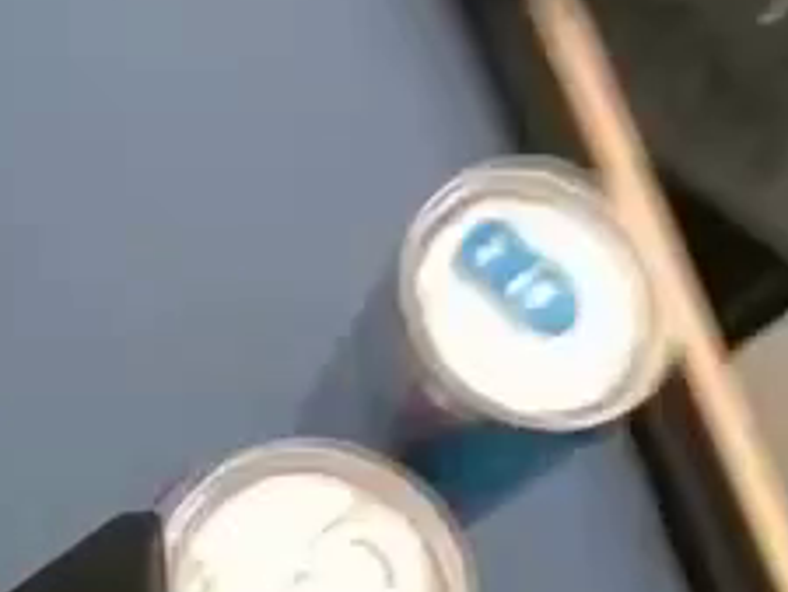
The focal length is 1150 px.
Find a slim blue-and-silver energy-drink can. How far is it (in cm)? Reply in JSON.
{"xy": [502, 355], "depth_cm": 20.1}
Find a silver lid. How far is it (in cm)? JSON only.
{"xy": [323, 586], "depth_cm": 18.7}
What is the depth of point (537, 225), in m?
0.211
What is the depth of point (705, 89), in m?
0.713
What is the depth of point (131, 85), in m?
0.346
